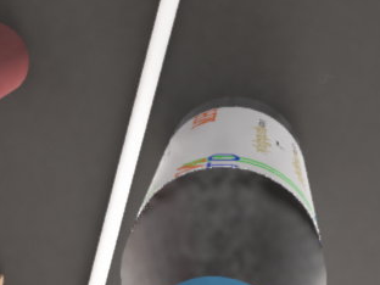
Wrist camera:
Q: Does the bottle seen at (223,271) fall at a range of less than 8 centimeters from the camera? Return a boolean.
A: false
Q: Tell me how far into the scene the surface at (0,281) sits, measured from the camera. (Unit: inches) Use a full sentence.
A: The surface at (0,281) appears at a camera distance of 10.2 inches.
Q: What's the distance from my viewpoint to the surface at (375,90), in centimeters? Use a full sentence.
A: Along the camera's viewing axis, the surface at (375,90) is 22.4 centimeters out.
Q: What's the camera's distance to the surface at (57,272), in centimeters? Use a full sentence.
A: The surface at (57,272) has a depth from the camera of 25.7 centimeters.
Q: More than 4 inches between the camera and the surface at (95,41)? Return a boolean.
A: true
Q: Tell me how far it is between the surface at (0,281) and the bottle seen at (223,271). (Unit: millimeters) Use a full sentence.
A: The estimated distance from the bottle seen at (223,271) to the surface at (0,281) is 154 millimeters.
